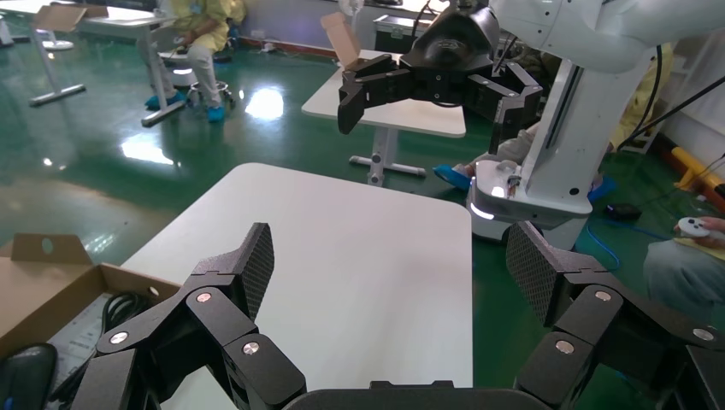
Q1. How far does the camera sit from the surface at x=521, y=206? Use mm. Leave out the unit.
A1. 1827

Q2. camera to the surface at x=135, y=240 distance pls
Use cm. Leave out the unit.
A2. 177.9

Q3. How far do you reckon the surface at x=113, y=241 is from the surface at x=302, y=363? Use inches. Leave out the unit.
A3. 65.8

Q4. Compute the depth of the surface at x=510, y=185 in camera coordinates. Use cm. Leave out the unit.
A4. 192.0

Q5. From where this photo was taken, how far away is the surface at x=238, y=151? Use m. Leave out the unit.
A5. 2.620

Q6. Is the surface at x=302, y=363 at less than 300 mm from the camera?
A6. No

